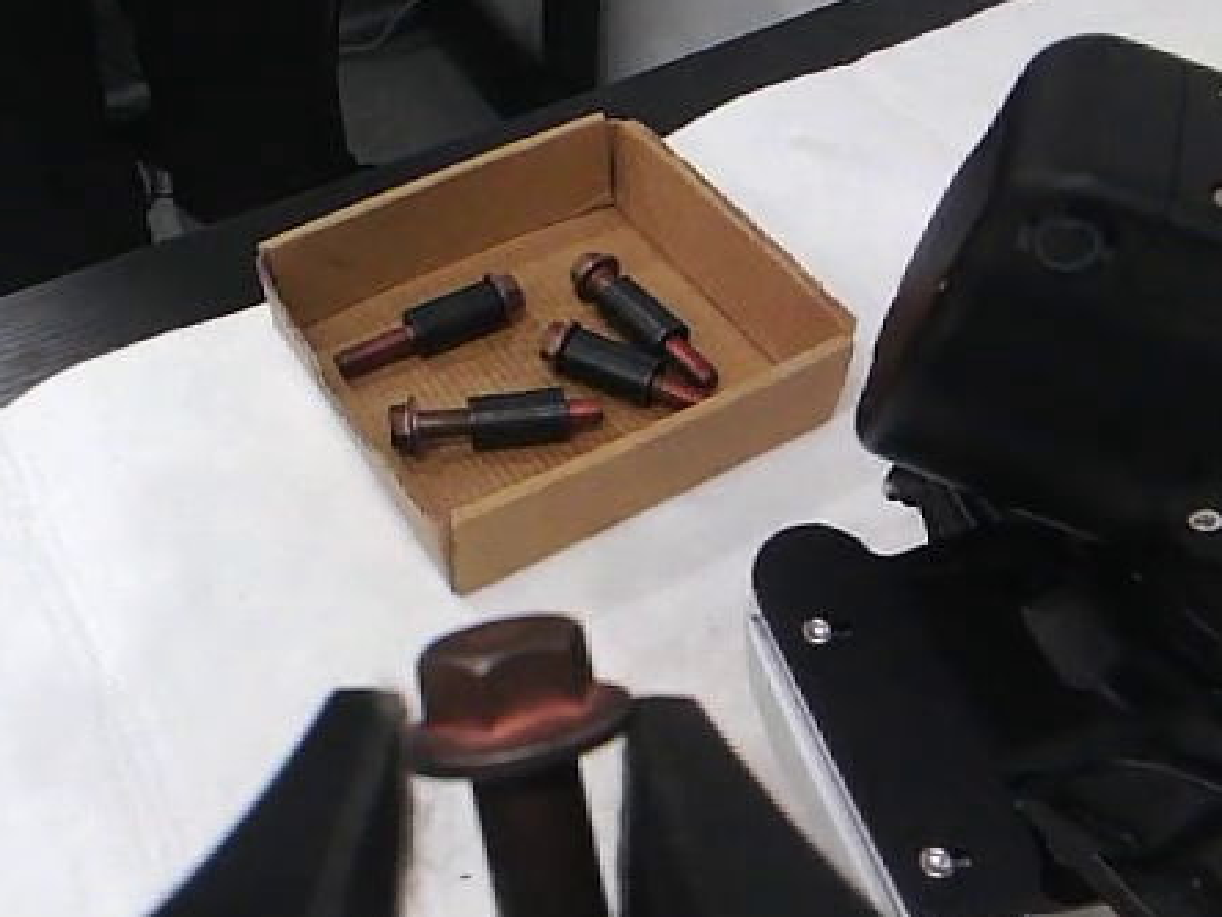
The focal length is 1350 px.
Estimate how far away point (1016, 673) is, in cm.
23.8
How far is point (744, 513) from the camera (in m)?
0.447
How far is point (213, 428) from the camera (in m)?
0.484
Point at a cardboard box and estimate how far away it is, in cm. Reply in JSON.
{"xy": [634, 488], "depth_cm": 43.4}
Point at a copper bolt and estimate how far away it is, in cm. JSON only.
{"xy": [502, 700], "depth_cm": 11.8}
